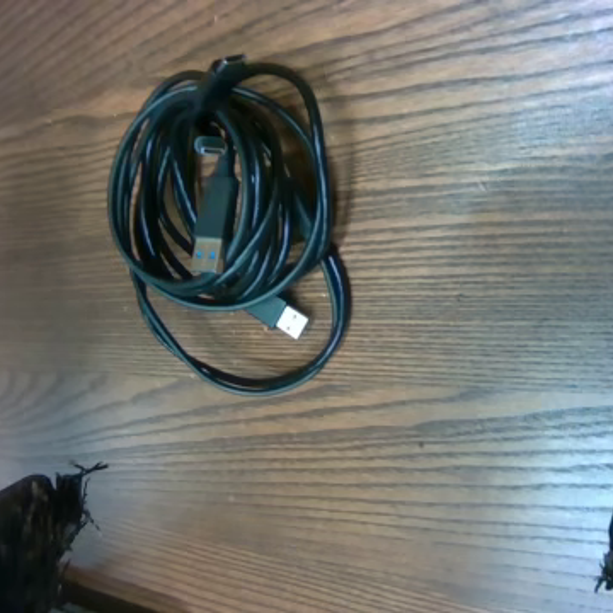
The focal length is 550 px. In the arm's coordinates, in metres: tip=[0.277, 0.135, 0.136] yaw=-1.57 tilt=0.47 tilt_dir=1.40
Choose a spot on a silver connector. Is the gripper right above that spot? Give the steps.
Silver connector: at (292, 322)
Spot straight below the gripper: (516, 279)
Error right in the image ≈ -0.100 m
Error up in the image ≈ -0.034 m
Image right, in the arm's axes = (cos(yaw), sin(yaw)) = (cos(-1.57), sin(-1.57)) = (0.001, -1.000)
Image up, in the arm's axes = (-sin(yaw), cos(yaw)) = (1.000, 0.001)
Move = error right · image right + error up · image up = -0.100 · (0.001, -1.000) + (-0.034) · (1.000, 0.001) = (-0.034, 0.100) m
Goal = tip + move = (0.277, 0.135) + (-0.034, 0.100) = (0.243, 0.235) m
Length of the move = √((-0.034)² + 0.100²) = 0.106 m
Lined up (within 0.02 m)? 0.106 ≥ 0.02, so no
